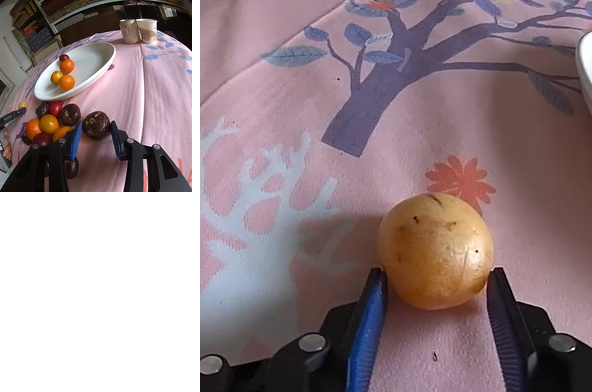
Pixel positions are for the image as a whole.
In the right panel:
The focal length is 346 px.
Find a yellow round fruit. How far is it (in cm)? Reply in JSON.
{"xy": [434, 250], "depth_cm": 10.3}
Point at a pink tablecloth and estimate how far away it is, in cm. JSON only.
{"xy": [215, 138], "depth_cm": 14.9}
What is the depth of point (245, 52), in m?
0.195
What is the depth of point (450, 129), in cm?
18.0
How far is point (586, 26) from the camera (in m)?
0.311
